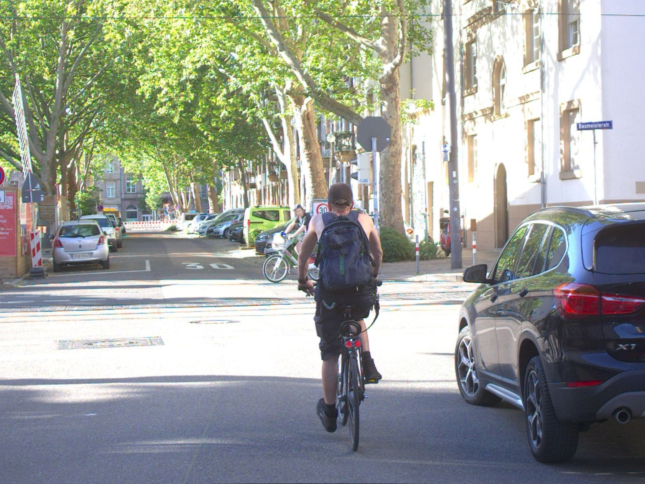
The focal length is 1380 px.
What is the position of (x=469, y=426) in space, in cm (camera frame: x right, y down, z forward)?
(112, 139, 1052)

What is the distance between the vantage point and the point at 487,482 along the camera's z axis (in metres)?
8.24

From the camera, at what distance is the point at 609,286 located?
8.20 metres

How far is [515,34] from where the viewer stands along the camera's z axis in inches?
1677

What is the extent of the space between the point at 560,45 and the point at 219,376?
2656 cm

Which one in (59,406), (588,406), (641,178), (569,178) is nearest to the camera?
(588,406)

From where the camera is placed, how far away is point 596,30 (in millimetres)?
35039

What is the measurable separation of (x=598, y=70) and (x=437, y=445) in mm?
26674

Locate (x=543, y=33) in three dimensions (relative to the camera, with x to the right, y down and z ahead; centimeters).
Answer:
(644, -604, 4025)

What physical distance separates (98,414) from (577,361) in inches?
182

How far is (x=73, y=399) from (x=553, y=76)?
2863cm

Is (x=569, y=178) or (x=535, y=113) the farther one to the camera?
(x=535, y=113)

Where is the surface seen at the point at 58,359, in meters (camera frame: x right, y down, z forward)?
(-3.01, 1.34, 15.76)

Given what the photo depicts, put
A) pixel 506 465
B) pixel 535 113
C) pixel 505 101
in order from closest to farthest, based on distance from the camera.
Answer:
pixel 506 465 → pixel 535 113 → pixel 505 101

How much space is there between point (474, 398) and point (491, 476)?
9.87 feet

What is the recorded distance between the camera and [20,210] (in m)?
37.9

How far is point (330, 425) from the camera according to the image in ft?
31.1

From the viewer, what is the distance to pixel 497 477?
8.47 metres

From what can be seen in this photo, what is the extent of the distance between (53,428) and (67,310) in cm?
1424

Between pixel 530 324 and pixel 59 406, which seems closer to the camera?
pixel 530 324

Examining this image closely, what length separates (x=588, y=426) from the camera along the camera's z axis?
27.0 ft

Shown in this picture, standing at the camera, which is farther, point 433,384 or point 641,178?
point 641,178

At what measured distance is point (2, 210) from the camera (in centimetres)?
3775
